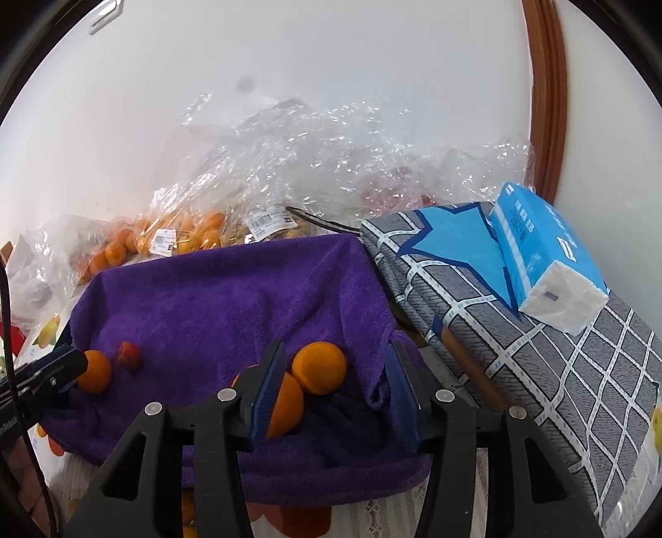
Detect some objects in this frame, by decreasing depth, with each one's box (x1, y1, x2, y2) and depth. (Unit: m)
- clear plastic bag: [149, 99, 532, 243], 0.322 m
- orange fruit: [124, 230, 137, 254], 0.312 m
- orange fruit: [135, 234, 151, 257], 0.303 m
- orange fruit: [200, 212, 227, 231], 0.301 m
- orange fruit: [179, 215, 195, 233], 0.292 m
- orange fruit: [200, 229, 221, 250], 0.289 m
- orange fruit: [177, 233, 200, 255], 0.278 m
- purple towel: [42, 235, 429, 506], 0.204 m
- small red fruit: [118, 341, 142, 371], 0.151 m
- orange fruit: [292, 341, 347, 395], 0.138 m
- orange fruit: [267, 372, 304, 437], 0.118 m

